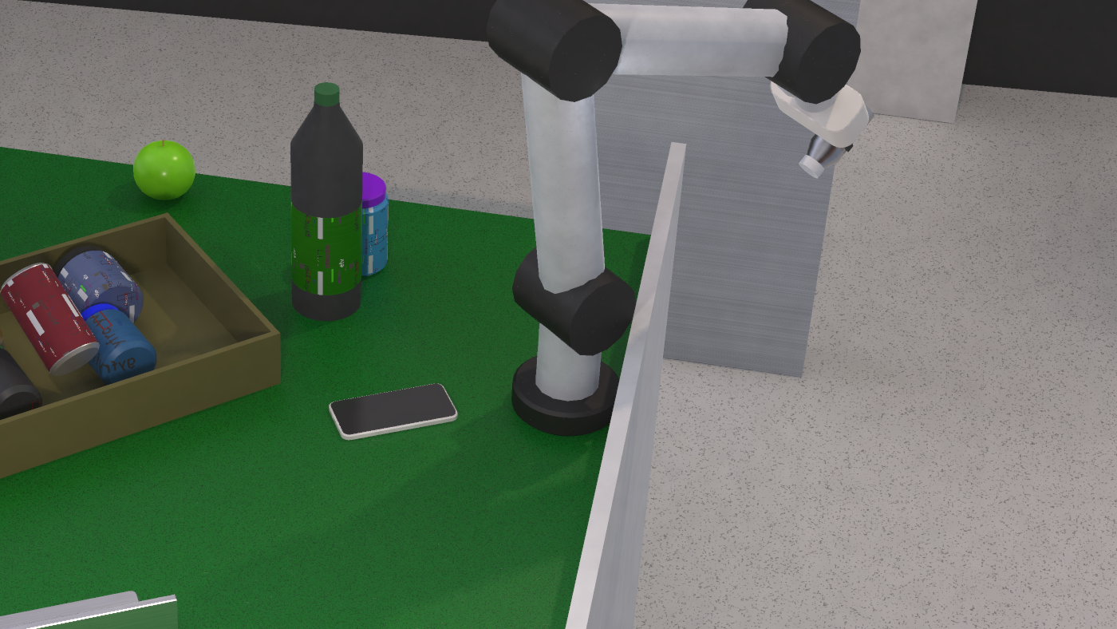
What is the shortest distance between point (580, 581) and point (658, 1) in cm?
170.5

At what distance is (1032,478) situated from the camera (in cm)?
396.4

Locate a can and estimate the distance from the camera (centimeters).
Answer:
(49, 318), 261.5 centimeters

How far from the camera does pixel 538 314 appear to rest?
261.7 cm

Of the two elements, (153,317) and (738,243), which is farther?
(738,243)

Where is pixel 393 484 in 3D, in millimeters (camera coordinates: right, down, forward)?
(-189, 195, 2586)

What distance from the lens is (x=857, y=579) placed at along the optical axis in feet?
12.206

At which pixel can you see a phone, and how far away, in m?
(392, 411), 2.682 m

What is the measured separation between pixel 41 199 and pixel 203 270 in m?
0.343

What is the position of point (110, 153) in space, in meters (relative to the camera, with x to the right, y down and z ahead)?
(-0.924, -0.332, 4.647)

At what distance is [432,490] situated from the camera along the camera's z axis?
258.1 cm

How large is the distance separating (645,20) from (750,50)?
13.6cm

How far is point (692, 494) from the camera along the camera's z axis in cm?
387.1

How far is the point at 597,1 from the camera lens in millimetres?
3782

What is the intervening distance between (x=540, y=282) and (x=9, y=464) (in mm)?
638

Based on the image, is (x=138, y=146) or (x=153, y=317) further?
(x=138, y=146)

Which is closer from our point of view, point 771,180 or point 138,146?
point 771,180

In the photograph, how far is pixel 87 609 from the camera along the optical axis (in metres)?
2.371

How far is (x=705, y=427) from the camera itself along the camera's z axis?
13.206ft
